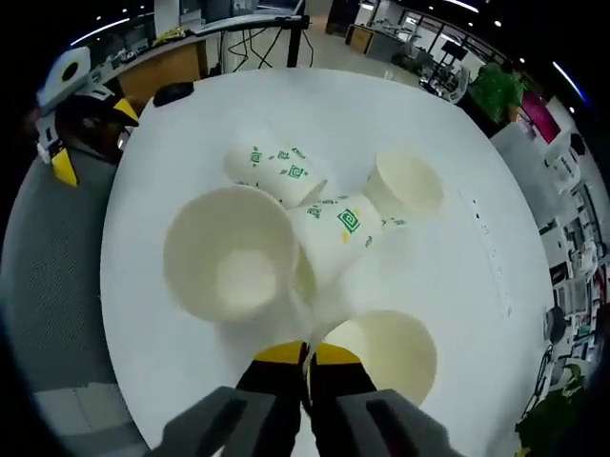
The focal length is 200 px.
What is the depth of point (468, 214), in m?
0.267
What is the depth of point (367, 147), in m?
0.273
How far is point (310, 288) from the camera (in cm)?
14.6
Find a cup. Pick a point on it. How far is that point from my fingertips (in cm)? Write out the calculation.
Where the fingertips would meet: pixel (323, 324), depth ≈ 12.8 cm
Cup: pixel (335, 228), depth ≈ 13.9 cm
Forward = object depth - fingertip depth = 13.9 - 12.8 = 1.1 cm
Right of the fingertips ≈ 0.9 cm
Down from the fingertips ≈ -6.5 cm
Total distance = √(forward² + right² + down²) = √(1.1² + 0.9² + (-6.5)²) = 6.7 cm
